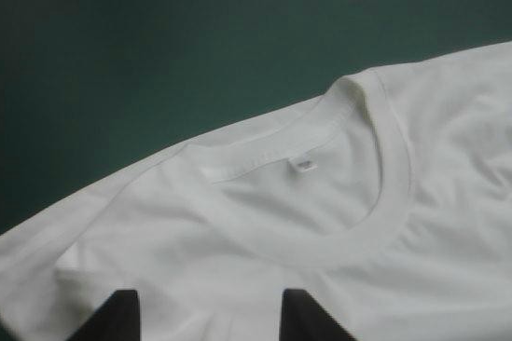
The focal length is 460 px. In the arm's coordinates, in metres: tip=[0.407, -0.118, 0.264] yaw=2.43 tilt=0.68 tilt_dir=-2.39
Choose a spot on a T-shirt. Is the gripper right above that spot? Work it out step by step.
T-shirt: at (361, 195)
Where the gripper would land: (189, 340)
Error right in the picture: about 0.126 m
Error up in the picture: about 0.098 m
Picture right, in the arm's axes = (cos(yaw), sin(yaw)) = (cos(2.43), sin(2.43)) = (-0.757, 0.653)
Picture up, in the arm's axes = (-sin(yaw), cos(yaw)) = (-0.653, -0.757)
Move = error right * picture right + error up * picture up = 0.126 * (-0.757, 0.653) + 0.098 * (-0.653, -0.757) = (-0.159, 0.008) m
Goal = tip + move = (0.407, -0.118) + (-0.159, 0.008) = (0.248, -0.110) m
Length of the move = sqrt((-0.159)^2 + 0.008^2) = 0.159 m
Lined up (within 0.02 m)? 0.159 >= 0.02, so no
